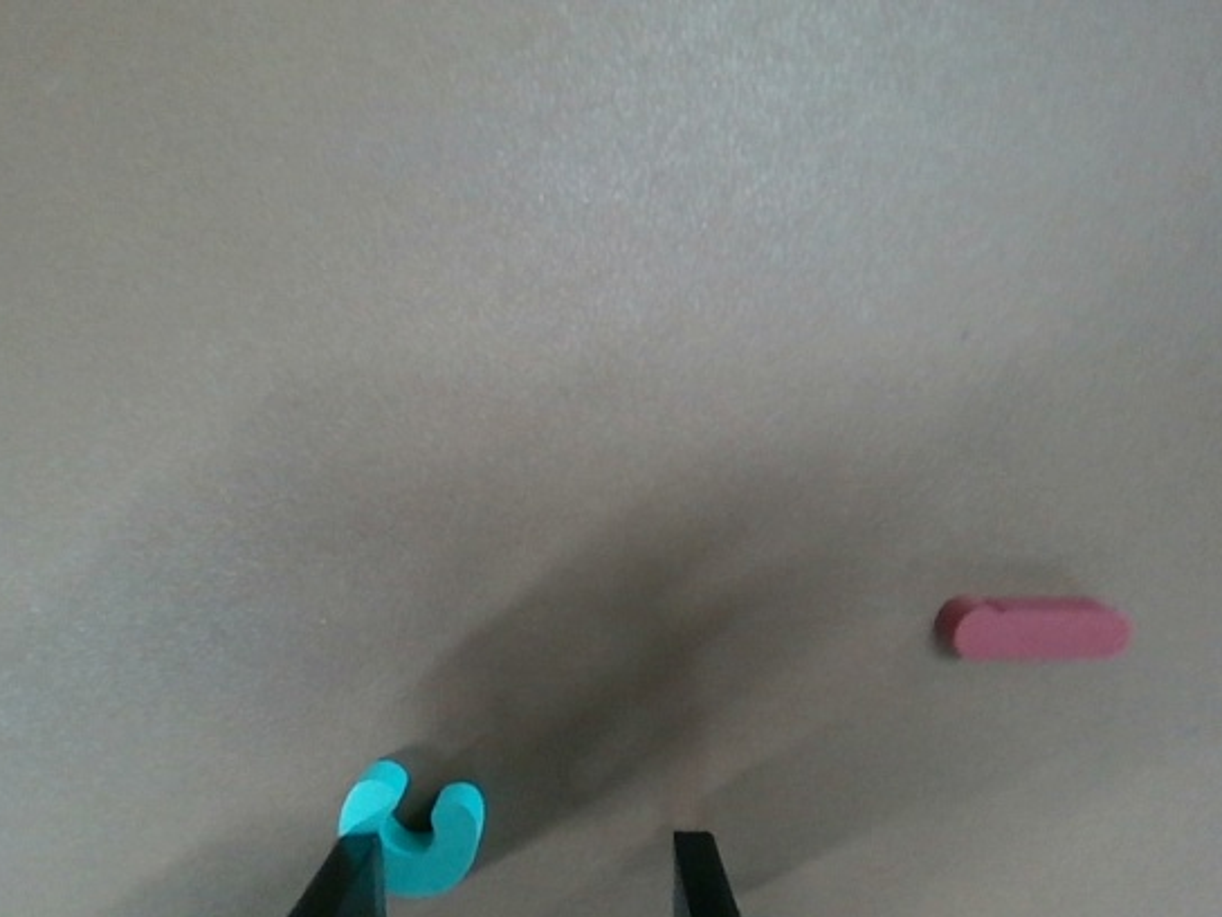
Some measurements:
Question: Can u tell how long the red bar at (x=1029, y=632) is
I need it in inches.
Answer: 1.2in

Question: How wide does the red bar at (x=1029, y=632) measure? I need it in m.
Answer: 0.011m

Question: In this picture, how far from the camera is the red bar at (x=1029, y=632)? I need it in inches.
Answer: 5.6in

